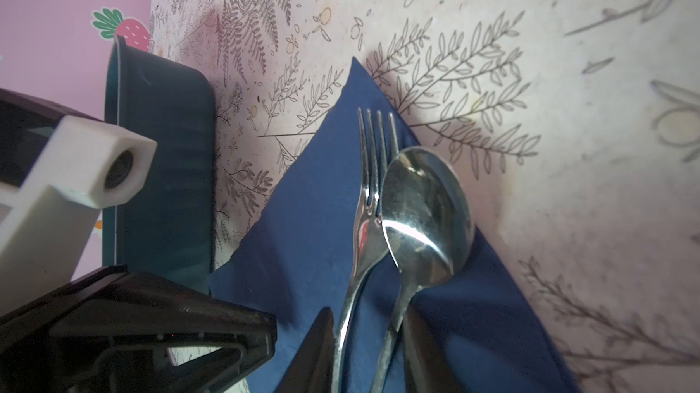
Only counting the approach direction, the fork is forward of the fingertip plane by 0.8 inches.
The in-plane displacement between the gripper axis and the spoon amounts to 0.8 inches to the right and 1.5 inches up.
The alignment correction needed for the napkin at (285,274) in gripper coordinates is 1.8 inches to the left and 1.2 inches down.
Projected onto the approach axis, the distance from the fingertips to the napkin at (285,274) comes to 2.0 inches.
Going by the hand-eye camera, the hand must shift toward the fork up.
